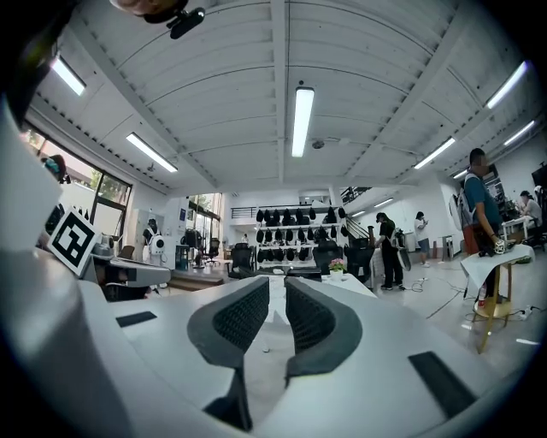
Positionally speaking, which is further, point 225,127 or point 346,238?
point 346,238

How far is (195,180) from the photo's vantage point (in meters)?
3.466

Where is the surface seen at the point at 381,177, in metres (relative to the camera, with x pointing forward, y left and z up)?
(3.337, -3.383, 1.210)

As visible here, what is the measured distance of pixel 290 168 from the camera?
317.5 centimetres

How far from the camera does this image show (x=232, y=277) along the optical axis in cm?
252.5

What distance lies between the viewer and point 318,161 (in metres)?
2.828

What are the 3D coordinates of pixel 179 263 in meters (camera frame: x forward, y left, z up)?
(3.809, 3.313, -1.687)

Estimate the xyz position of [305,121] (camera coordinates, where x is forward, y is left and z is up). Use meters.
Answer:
(1.429, -0.396, 1.201)

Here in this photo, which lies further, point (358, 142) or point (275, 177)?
point (275, 177)

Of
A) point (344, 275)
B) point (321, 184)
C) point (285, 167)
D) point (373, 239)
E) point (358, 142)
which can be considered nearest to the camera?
point (344, 275)

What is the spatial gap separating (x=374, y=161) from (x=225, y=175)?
12.904 ft

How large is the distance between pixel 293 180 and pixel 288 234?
165.4 centimetres

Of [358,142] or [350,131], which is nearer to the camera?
[350,131]

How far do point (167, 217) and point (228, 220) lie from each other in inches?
99.57

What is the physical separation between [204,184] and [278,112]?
317.4 centimetres

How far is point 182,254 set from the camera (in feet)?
14.074

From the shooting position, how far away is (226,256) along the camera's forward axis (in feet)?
18.419

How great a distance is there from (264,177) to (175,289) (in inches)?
146.65

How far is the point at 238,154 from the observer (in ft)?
8.331

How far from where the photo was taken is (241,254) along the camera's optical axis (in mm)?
3121

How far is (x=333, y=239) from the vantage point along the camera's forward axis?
2.699 m

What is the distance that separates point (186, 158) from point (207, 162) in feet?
1.626

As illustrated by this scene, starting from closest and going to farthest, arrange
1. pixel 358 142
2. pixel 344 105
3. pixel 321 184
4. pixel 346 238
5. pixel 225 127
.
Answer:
pixel 344 105
pixel 225 127
pixel 358 142
pixel 346 238
pixel 321 184
